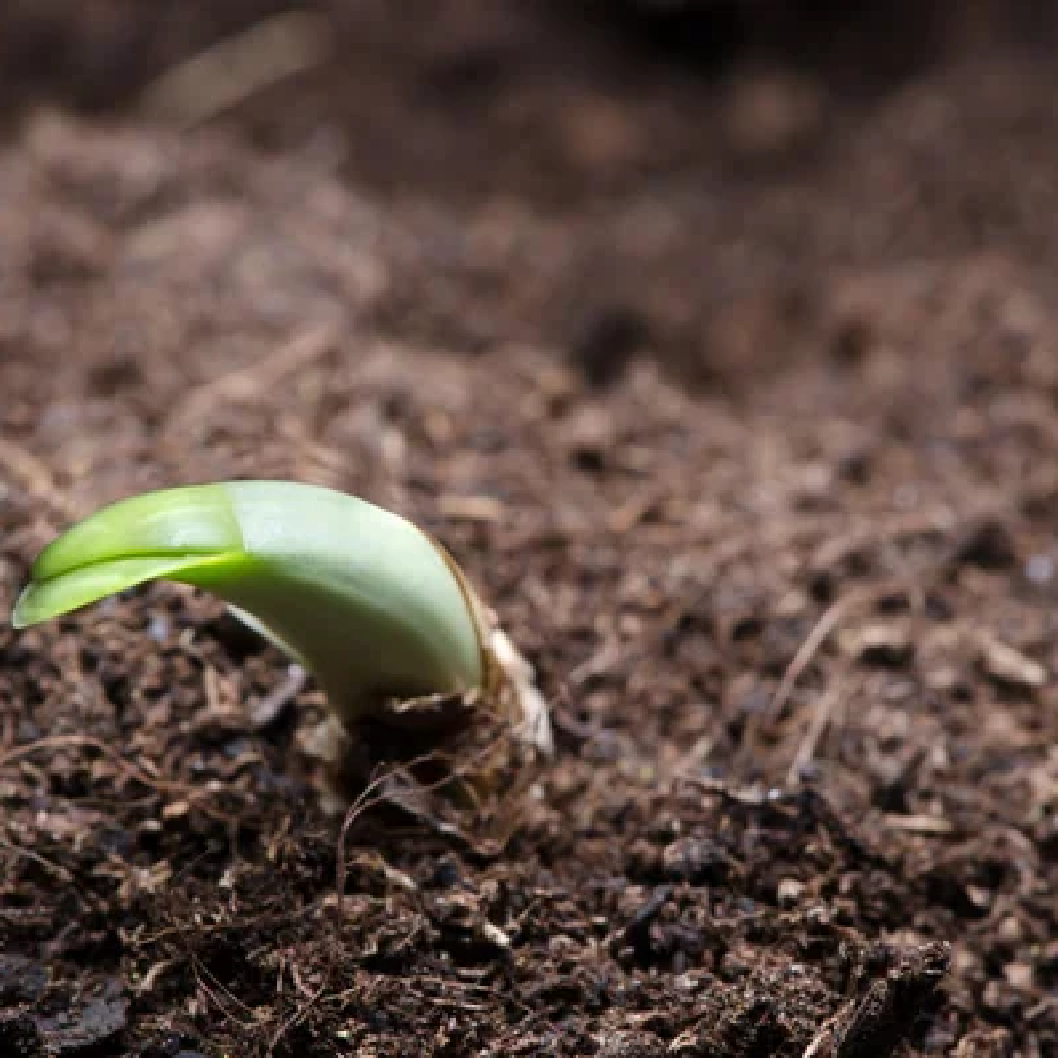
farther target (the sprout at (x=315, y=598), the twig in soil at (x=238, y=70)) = twig in soil
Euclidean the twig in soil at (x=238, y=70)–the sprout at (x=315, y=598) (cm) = 14.1
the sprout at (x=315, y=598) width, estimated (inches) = 0.5
